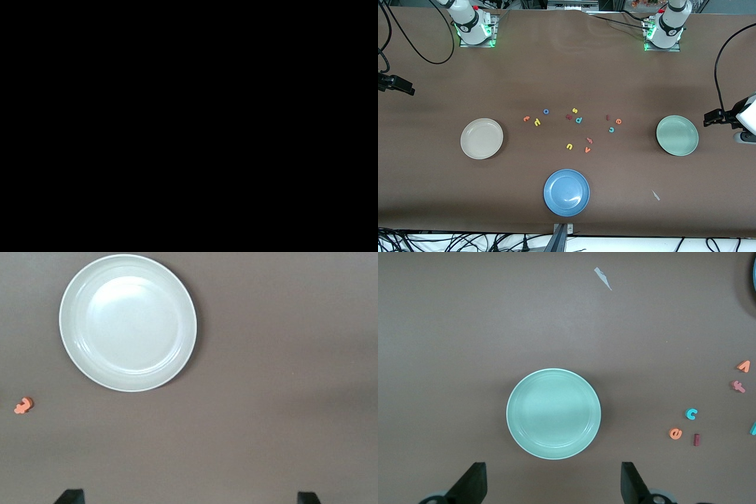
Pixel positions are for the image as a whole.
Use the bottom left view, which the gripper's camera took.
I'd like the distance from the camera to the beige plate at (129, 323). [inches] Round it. Somewhere near 21 in.
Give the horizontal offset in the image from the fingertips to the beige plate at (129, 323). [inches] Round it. It's 5 in left.
